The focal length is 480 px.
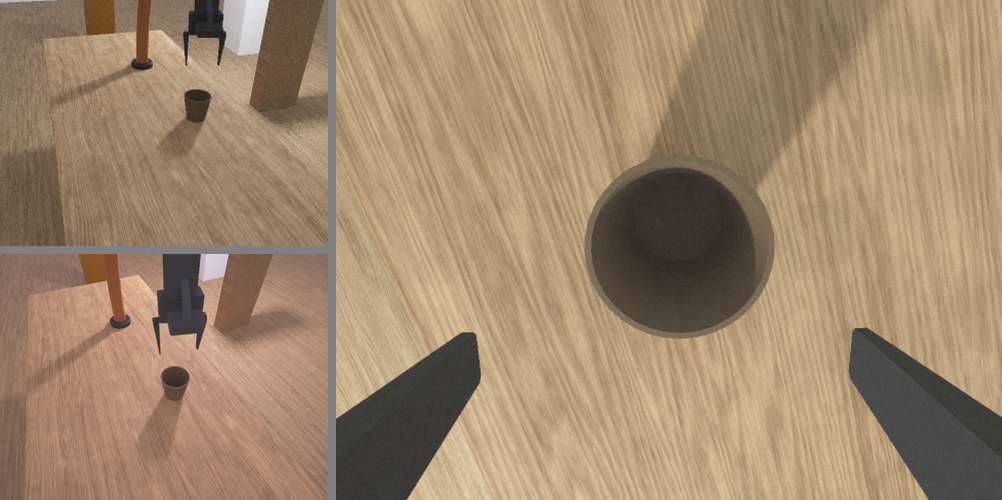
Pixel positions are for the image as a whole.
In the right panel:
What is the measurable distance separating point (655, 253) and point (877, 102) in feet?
0.504

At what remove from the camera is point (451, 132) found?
0.278 metres

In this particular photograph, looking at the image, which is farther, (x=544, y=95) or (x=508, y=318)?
(x=508, y=318)

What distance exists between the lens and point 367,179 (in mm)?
285

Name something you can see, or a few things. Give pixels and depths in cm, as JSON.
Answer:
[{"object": "cup", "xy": [679, 246], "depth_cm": 29.0}]

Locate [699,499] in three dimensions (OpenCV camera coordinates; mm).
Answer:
(22, 178, 342)

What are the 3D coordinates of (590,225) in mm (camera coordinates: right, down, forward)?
(-34, -11, 210)

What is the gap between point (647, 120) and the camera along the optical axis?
27.5 centimetres

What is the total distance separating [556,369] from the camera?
0.317 meters

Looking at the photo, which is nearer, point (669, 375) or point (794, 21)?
point (794, 21)

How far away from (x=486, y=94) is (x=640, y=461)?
0.257 meters

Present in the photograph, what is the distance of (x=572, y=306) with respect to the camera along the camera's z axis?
305 mm

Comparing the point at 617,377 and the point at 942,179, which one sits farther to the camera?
the point at 617,377

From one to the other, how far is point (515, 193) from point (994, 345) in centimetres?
31.6

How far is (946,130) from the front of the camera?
0.274 meters

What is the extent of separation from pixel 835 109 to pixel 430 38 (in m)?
0.228

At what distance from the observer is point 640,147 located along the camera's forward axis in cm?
27.9

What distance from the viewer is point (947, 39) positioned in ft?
0.859
